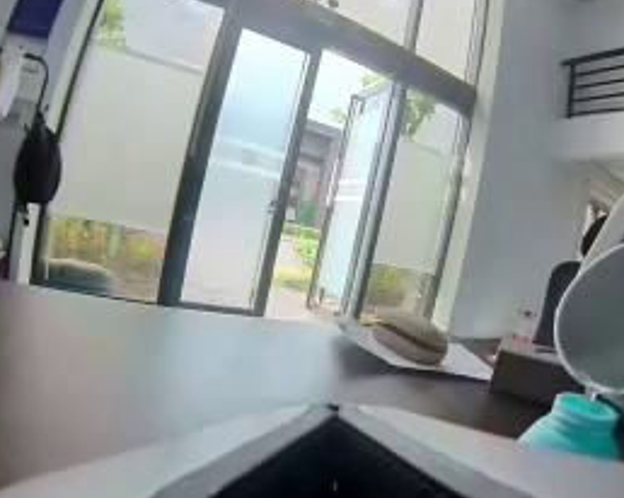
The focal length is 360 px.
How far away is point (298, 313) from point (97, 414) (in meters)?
3.13

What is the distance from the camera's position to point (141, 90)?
2.27 metres

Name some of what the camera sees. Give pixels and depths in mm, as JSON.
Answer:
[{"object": "container", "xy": [574, 429], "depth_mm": 113}]

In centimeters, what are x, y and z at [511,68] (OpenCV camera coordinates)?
(202.6, -181.4, 315.1)

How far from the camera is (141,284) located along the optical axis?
2.52m

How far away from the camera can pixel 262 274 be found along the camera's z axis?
2.79 meters

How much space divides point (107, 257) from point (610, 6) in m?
5.70

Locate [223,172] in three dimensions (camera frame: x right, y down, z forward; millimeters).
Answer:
(-646, -552, 2587)

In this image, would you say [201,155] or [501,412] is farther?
[201,155]

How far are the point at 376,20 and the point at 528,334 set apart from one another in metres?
3.53

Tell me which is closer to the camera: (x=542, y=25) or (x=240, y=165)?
(x=240, y=165)

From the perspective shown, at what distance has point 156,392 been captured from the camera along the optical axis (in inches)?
12.94

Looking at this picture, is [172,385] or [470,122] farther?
[470,122]

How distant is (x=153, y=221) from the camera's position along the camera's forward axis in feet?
8.07

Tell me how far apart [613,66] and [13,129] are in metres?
5.34

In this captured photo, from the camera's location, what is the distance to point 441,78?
3108 millimetres

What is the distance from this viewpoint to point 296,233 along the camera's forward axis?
316.6cm

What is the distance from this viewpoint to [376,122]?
3.09 metres
